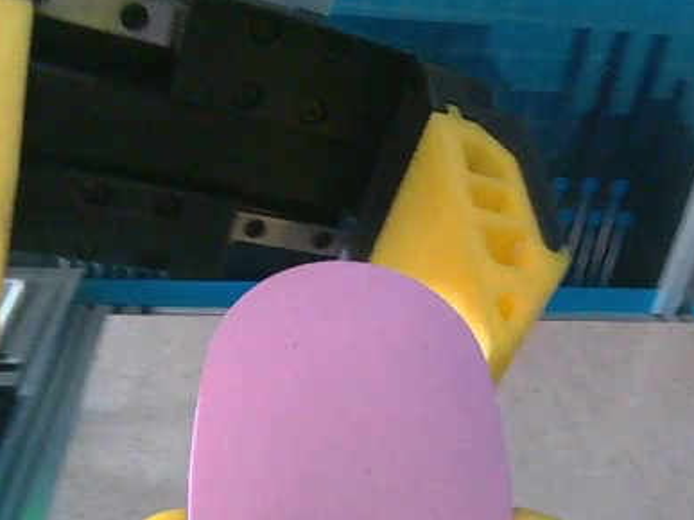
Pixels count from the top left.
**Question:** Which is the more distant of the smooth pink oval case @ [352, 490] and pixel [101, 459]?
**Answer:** pixel [101, 459]

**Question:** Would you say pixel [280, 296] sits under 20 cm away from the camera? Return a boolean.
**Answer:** true

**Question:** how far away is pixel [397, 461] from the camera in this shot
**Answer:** approx. 8.4 cm

